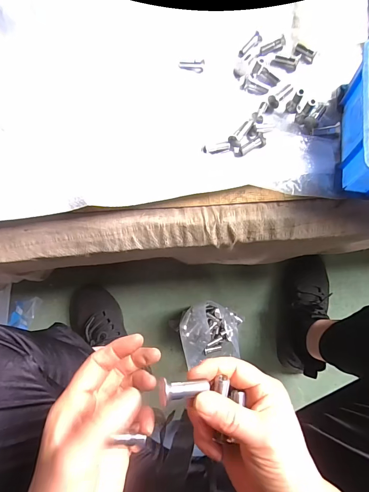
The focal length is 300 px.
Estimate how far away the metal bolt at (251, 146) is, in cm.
38.7
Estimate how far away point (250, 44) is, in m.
0.418
